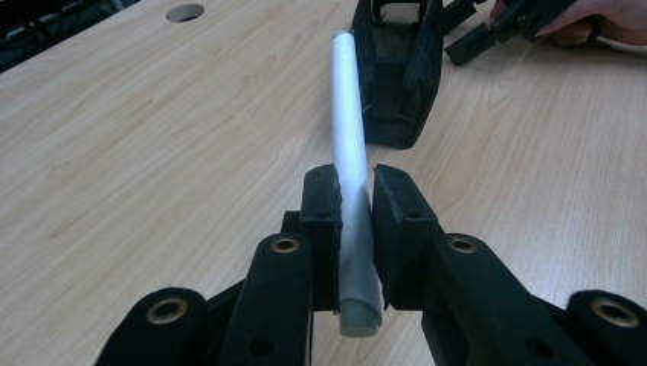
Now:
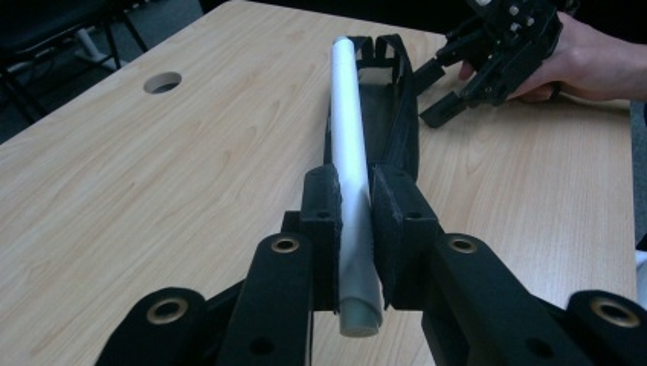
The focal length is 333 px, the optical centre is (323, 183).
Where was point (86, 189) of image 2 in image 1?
[106, 102]
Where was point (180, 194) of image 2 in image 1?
[197, 110]
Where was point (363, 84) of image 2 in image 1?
[389, 25]
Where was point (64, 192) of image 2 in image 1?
[86, 103]
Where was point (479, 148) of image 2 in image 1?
[504, 86]
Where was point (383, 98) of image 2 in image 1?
[408, 35]
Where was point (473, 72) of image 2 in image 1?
[505, 11]
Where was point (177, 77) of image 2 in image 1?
[200, 8]
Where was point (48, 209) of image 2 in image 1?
[69, 117]
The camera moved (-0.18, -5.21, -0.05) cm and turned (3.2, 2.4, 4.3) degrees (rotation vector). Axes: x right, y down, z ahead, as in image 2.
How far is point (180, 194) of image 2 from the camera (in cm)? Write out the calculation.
Match in image 1: (197, 110)
Lens distortion: small
Corrected for the turn = (197, 110) rotated by (-3.2, -2.4, -4.3) degrees = (178, 138)
Shift in y = 138 - 194 = -56 px
Pixels from centre = 138 - 183 = -45 px
Depth = (focal length * move down - pixels from centre * move ahead) / shift = (333 * (-5.21) - (-45) * (-0.05)) / (-56) = (-1734.93 - 2.25) / (-56) = -1737.18 / (-56) = 31.0 cm
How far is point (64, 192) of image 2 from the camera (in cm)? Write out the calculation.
Match in image 1: (86, 103)
Lens distortion: small
Corrected for the turn = (86, 103) rotated by (-3.2, -2.4, -4.3) degrees = (62, 139)
Shift in y = 139 - 192 = -53 px
Pixels from centre = 139 - 183 = -44 px
Depth = (focal length * move down - pixels from centre * move ahead) / shift = (333 * (-5.21) - (-44) * (-0.05)) / (-53) = (-1734.93 - 2.2) / (-53) = -1737.13 / (-53) = 32.8 cm
